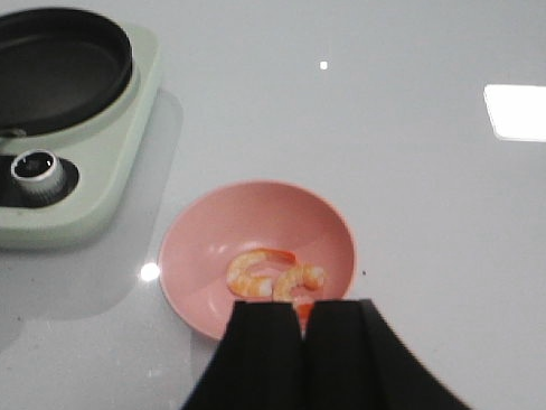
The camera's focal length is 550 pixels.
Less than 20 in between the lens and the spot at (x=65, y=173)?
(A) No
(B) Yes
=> (B) Yes
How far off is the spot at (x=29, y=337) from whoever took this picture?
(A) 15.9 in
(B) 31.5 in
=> (A) 15.9 in
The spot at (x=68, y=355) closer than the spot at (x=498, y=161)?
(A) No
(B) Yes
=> (B) Yes
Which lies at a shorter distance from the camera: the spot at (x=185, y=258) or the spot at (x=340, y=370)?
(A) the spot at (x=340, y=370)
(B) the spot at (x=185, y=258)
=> (A) the spot at (x=340, y=370)
